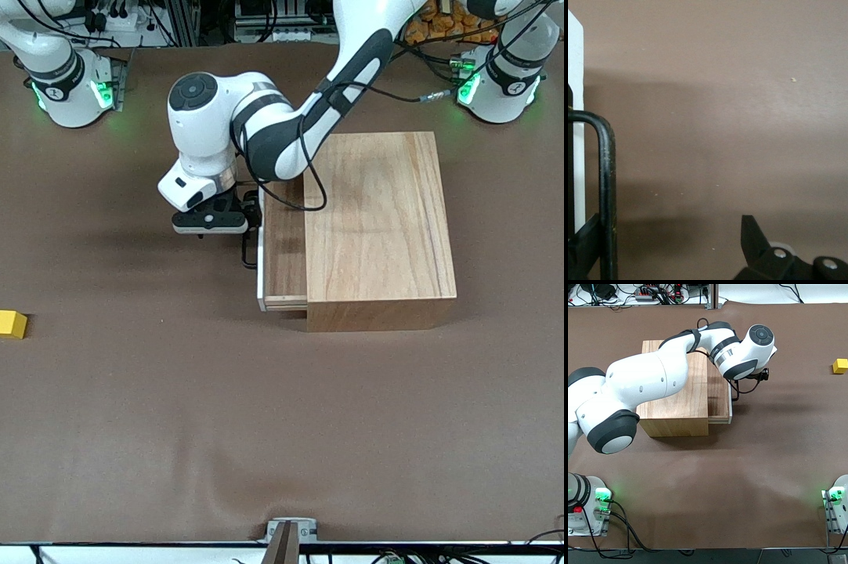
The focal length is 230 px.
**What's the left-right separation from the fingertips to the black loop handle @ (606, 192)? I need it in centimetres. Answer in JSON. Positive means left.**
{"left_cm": 3.9}

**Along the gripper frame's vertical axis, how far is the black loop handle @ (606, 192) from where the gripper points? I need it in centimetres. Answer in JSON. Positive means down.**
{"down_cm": -3.5}

